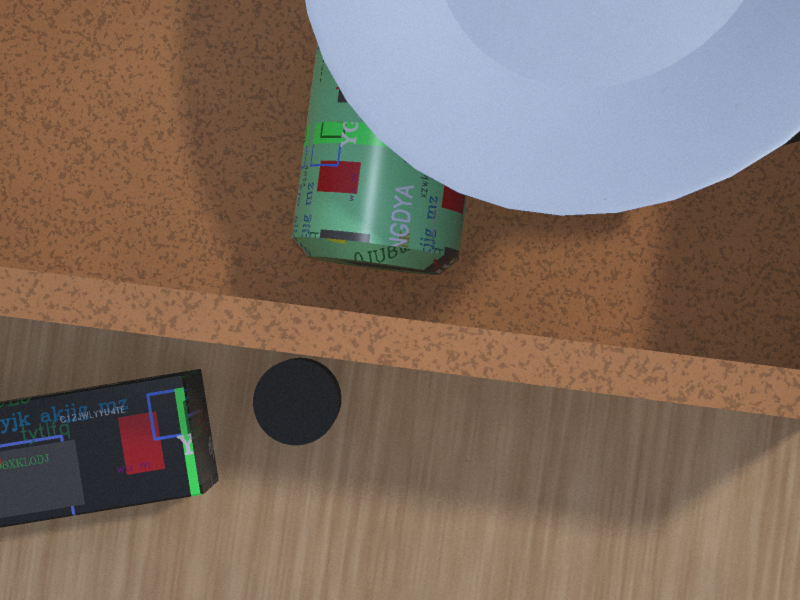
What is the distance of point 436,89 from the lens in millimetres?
334

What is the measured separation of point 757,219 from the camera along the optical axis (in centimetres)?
41.9

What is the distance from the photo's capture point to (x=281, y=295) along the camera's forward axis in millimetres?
418

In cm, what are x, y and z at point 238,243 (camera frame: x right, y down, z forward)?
(-6.4, -2.2, 41.8)

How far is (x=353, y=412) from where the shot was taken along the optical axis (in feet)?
1.38

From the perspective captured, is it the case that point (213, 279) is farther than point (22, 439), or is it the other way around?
point (213, 279)

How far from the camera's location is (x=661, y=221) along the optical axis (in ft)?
1.37

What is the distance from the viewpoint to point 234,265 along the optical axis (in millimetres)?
418

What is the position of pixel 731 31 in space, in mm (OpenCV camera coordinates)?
(96, -78, 306)

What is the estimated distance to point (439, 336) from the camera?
0.987ft

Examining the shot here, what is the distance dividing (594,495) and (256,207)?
17.5cm

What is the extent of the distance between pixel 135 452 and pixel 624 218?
20.7 centimetres

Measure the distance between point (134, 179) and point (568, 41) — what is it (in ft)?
0.61

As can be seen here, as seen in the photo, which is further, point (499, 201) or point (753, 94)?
point (499, 201)

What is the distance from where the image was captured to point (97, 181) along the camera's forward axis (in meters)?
0.42

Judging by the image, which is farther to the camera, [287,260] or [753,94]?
[287,260]

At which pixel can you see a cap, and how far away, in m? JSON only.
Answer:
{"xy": [297, 401], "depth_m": 0.401}

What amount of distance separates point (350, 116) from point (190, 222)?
93 millimetres
